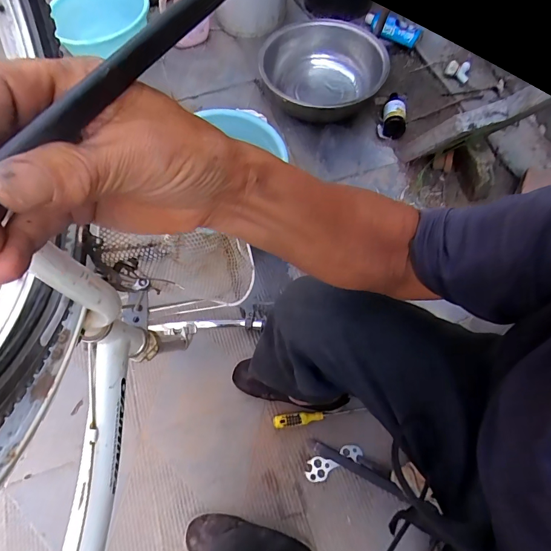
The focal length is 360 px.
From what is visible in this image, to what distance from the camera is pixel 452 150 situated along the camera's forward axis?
923mm

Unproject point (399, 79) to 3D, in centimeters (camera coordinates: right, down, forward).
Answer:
(37.7, -59.7, 110.1)

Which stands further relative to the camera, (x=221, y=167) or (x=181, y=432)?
(x=181, y=432)

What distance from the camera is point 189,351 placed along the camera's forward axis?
0.844 metres

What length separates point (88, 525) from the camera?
0.361 m

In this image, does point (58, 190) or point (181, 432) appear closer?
point (58, 190)

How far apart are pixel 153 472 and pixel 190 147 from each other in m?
0.818

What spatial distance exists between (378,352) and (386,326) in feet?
0.095

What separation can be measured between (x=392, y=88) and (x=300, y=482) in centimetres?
107.6

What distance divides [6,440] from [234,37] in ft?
4.395

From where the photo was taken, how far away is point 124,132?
0.470 feet

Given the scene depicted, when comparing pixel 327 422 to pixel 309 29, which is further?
pixel 309 29

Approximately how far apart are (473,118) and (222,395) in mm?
814

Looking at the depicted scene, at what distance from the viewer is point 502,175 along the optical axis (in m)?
1.008

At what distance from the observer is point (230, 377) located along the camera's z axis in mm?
841

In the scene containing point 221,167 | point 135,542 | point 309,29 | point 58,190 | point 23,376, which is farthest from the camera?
point 309,29

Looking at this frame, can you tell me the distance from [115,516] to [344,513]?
1.532ft

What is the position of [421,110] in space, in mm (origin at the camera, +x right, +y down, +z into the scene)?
(433, -488, 1076)

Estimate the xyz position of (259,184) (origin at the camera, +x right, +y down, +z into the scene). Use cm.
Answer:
(-1.0, -5.4, 21.3)

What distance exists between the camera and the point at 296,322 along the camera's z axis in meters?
0.411

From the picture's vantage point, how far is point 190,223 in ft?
0.670

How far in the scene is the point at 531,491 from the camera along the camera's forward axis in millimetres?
265

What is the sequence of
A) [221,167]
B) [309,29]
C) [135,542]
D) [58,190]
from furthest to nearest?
1. [309,29]
2. [135,542]
3. [221,167]
4. [58,190]
